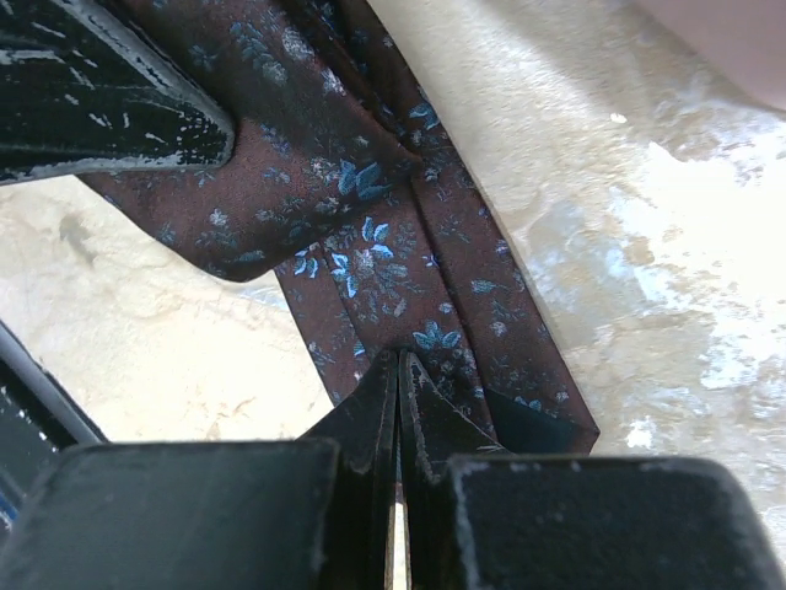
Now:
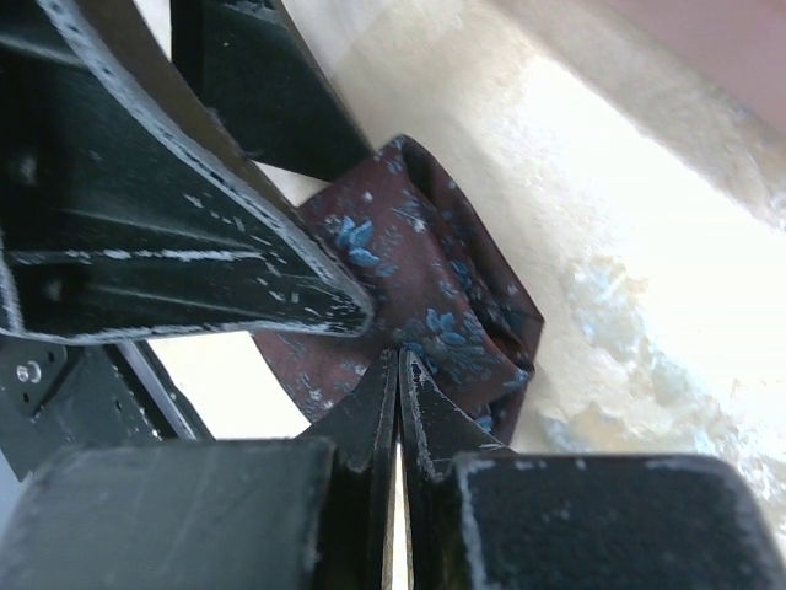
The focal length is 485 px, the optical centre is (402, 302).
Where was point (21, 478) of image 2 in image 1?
on the gripper
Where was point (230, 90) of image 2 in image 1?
out of view
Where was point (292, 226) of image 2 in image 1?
moved
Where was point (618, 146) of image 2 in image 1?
[480, 49]
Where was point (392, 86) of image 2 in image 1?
out of view
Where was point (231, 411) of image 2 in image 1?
[98, 384]
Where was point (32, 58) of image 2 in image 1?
out of view
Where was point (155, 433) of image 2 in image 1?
[22, 413]
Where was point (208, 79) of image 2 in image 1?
out of view
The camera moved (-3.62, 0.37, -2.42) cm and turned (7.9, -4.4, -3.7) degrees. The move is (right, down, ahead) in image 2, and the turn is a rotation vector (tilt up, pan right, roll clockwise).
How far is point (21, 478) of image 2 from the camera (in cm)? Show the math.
In image 1: it moves with the camera, so can't triangulate
Depth ≈ 3.2 cm
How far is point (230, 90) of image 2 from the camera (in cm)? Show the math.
In image 1: out of view, so can't triangulate
Depth ≈ 16.3 cm
